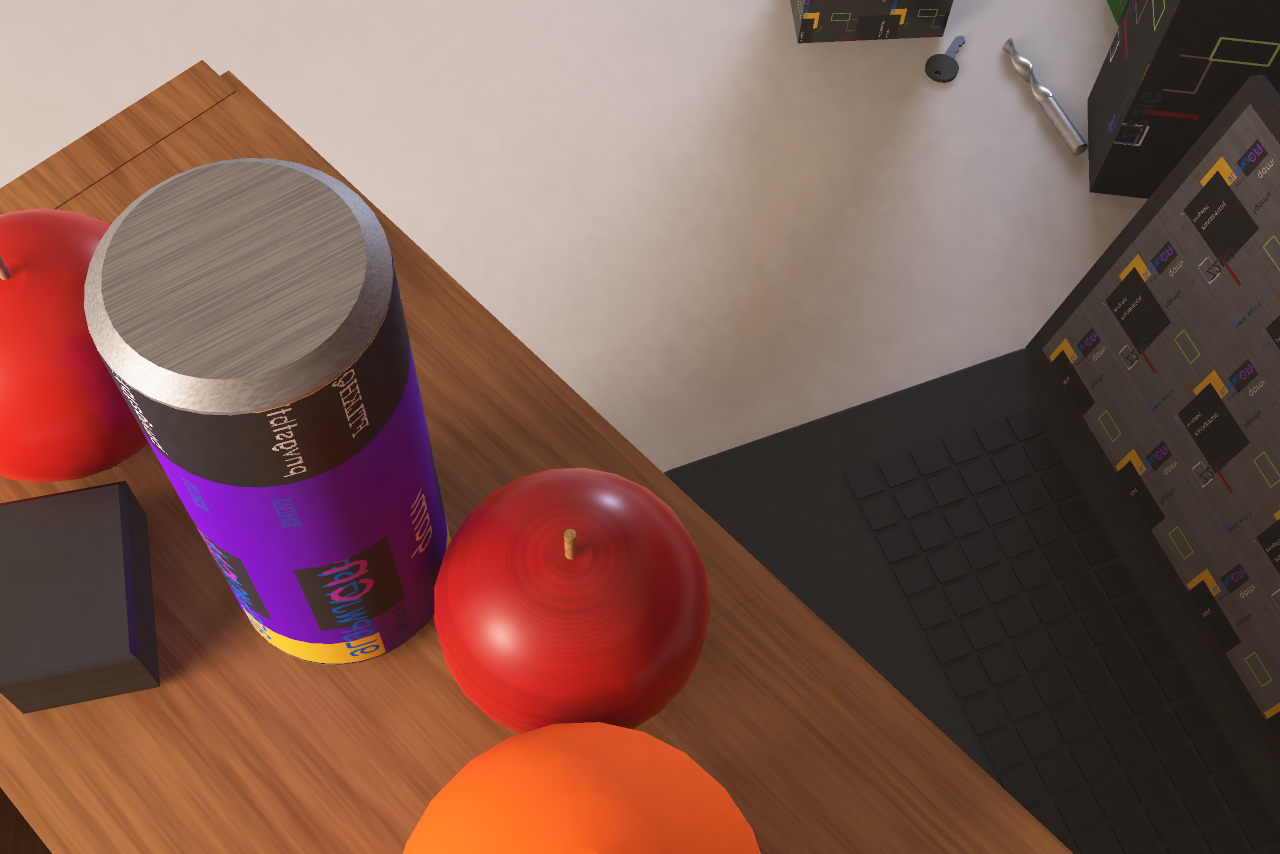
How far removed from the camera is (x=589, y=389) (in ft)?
2.675

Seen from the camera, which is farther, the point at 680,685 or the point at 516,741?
the point at 680,685

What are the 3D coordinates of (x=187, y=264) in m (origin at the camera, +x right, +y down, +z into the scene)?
(-0.078, -0.028, 0.258)

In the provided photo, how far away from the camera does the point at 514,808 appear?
28.3cm

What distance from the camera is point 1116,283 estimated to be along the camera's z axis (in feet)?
2.473

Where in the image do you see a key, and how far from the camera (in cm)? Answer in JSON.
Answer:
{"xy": [945, 63], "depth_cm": 92.8}

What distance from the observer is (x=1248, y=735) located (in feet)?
2.367

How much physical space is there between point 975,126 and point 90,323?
28.94 inches

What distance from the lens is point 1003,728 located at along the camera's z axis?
72.0 centimetres

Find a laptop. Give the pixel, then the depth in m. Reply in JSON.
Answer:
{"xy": [1076, 526], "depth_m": 0.770}

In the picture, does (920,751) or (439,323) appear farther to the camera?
(439,323)

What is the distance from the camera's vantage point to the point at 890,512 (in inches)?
30.35

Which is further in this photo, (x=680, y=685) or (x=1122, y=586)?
(x=1122, y=586)

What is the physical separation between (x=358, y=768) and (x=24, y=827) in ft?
1.051

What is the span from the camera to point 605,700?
1.046 feet

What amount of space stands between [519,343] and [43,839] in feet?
0.555

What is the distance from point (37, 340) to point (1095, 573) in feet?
1.851

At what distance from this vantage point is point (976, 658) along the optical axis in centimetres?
73.6

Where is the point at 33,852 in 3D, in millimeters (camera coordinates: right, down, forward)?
(-247, 173, 612)
